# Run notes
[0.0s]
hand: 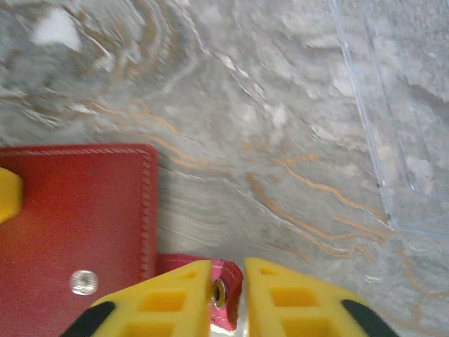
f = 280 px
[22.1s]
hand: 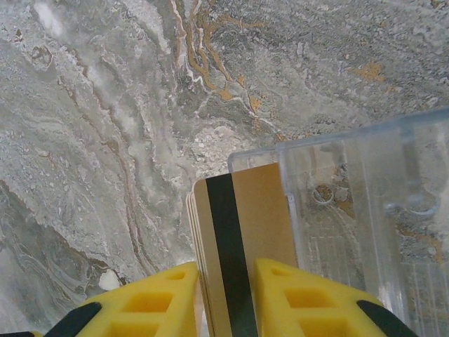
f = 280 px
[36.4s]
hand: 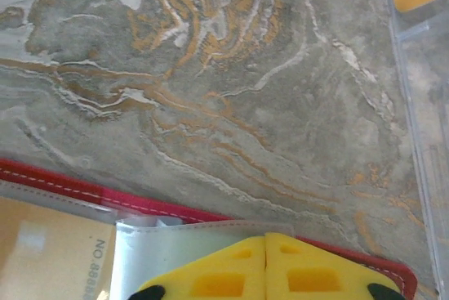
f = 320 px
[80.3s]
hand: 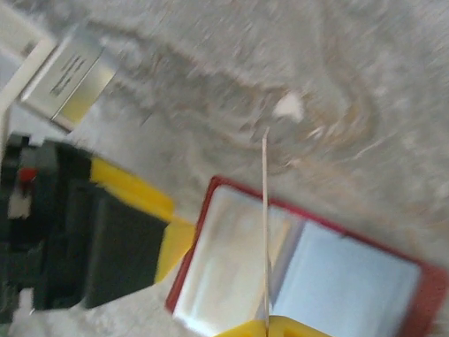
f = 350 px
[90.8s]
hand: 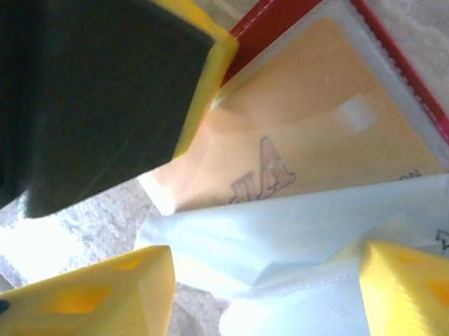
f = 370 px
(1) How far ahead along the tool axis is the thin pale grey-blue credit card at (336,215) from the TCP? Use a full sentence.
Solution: Projected onto the approach axis, the distance from the fingertips to the thin pale grey-blue credit card at (336,215) comes to 1.7 cm.
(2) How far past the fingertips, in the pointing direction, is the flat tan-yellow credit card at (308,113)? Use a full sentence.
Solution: Looking down the gripper's axis, the fingertips are behind the flat tan-yellow credit card at (308,113) by 3.2 cm.
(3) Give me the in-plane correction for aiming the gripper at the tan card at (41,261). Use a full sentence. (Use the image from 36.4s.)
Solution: To point right at the tan card at (41,261), I need to shift 6.6 cm to the left and 0.3 cm down.
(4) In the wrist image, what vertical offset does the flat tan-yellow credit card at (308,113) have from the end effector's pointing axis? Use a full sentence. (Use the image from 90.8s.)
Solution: In the eye-in-hand camera, the up/down gap between the gripper's aim and the flat tan-yellow credit card at (308,113) is 2.7 cm up.
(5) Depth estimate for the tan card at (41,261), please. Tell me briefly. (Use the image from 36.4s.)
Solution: The depth of the tan card at (41,261) is 9.3 cm.
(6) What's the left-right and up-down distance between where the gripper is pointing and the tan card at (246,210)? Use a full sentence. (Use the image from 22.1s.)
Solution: Pointing the fingers straight at the tan card at (246,210) calls for a shift of 0.6 cm to the right and 2.0 cm up.
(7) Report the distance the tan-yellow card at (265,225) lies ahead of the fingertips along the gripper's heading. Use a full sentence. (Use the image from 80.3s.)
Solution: Looking down the gripper's axis, the fingertips are behind the tan-yellow card at (265,225) by 10.9 cm.
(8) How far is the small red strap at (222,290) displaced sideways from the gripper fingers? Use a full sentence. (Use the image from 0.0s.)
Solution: Measured left/right from the fingertips, the small red strap at (222,290) sits 0.2 cm to the left.
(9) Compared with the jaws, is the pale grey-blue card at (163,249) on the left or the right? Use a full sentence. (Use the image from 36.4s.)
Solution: Compared with the jaws, the pale grey-blue card at (163,249) is off to the left.
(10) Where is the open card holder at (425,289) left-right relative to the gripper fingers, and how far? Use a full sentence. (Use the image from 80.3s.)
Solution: Compared with the fingertips, the open card holder at (425,289) sits off to the side by 8.2 cm to the right.
